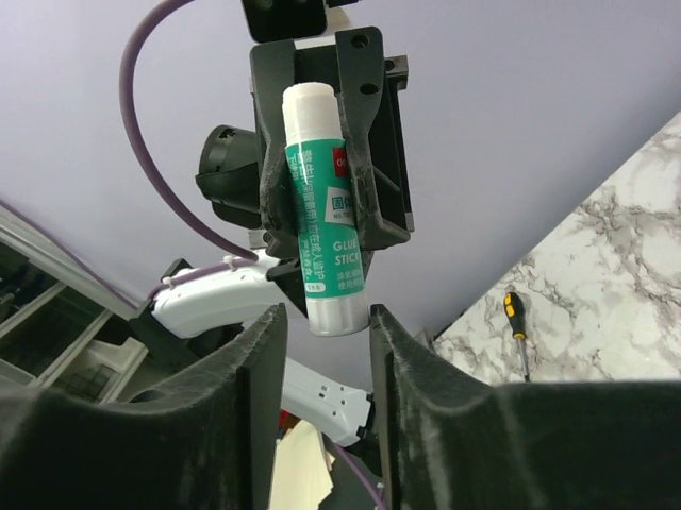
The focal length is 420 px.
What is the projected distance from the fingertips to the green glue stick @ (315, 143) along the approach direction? 2.2 centimeters.
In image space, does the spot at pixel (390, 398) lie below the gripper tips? Yes.
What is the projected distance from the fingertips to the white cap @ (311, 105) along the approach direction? 3.2 centimeters.
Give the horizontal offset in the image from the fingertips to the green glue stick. Left 0.2 centimeters.
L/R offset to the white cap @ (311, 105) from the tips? Left 0.4 centimeters.
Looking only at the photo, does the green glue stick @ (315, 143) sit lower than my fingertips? No.
